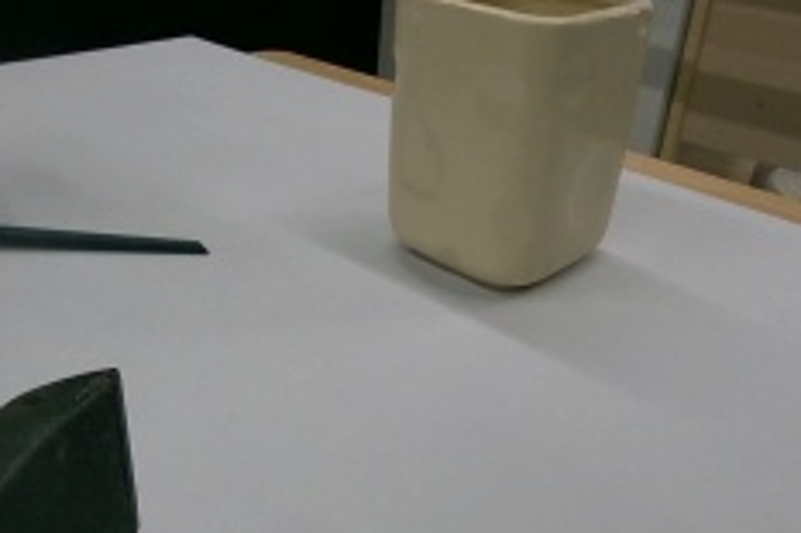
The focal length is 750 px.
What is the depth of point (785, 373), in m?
0.271
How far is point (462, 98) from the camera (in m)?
0.274
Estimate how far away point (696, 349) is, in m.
0.282
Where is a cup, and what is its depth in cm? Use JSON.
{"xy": [517, 46], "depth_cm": 25.2}
